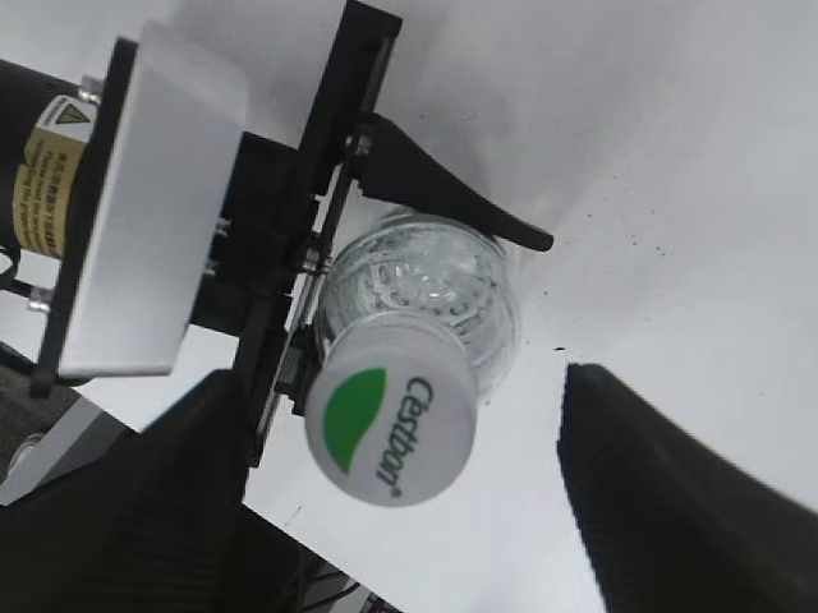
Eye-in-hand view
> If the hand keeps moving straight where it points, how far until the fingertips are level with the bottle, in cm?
0.8 cm
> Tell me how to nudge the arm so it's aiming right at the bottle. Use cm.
0.2 cm to the right; 1.7 cm up
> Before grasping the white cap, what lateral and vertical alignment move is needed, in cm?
0.2 cm to the left; 1.1 cm up
